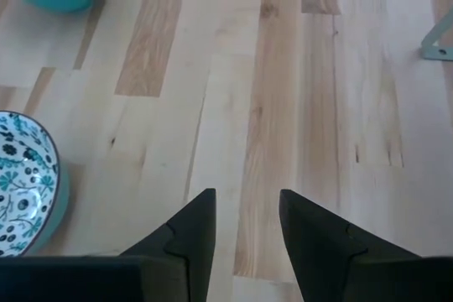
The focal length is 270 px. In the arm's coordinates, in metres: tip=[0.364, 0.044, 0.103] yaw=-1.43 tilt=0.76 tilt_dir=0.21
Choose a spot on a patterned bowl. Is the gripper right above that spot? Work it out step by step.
Patterned bowl: at (11, 187)
Going straight down, the gripper lands at: (243, 232)
Offset right in the image ≈ -0.194 m
Offset up in the image ≈ 0.035 m
Image right, in the arm's axes = (cos(yaw), sin(yaw)) = (cos(-1.43), sin(-1.43)) = (0.140, -0.990)
Image up, in the arm's axes = (-sin(yaw), cos(yaw)) = (0.990, 0.140)
Move = offset right · image right + offset up · image up = -0.194 · (0.140, -0.990) + 0.035 · (0.990, 0.140) = (0.007, 0.197) m
Goal = tip + move = (0.364, 0.044) + (0.007, 0.197) = (0.371, 0.241) m
Distance to move = √(0.007² + 0.197²) = 0.197 m
Lined up (within 0.02 m)? 0.197 ≥ 0.02, so no
